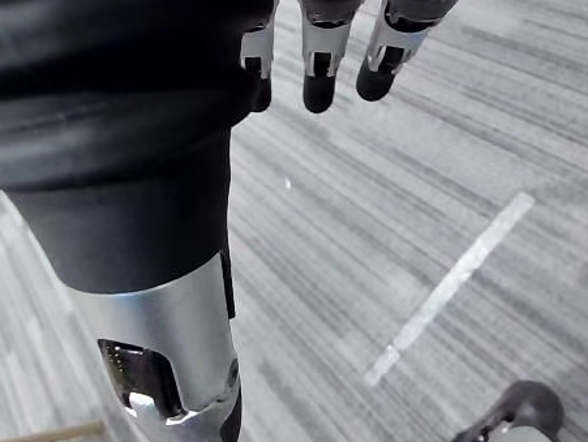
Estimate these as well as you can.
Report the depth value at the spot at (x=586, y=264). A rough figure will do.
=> roughly 0.49 meters
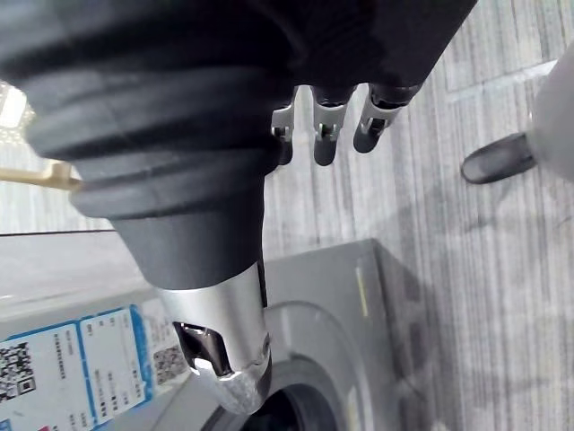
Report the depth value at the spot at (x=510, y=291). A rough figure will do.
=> roughly 0.50 meters
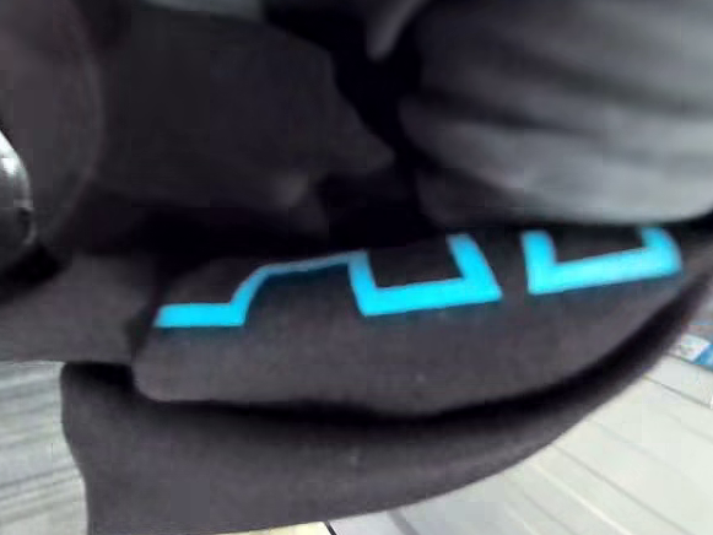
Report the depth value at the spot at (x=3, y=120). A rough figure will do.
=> roughly 0.10 meters
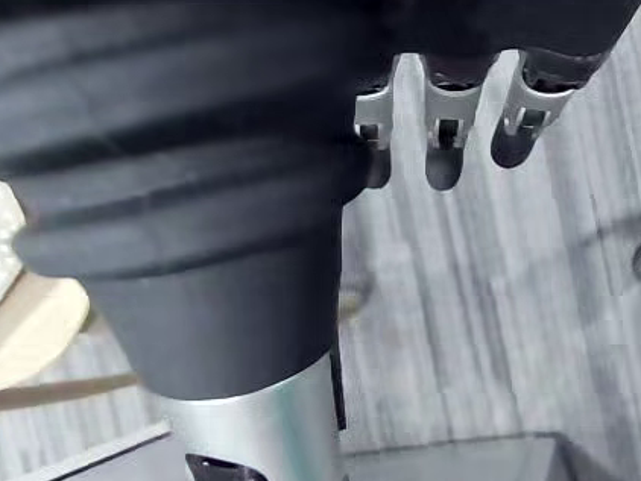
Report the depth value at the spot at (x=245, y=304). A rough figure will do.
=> roughly 0.06 meters
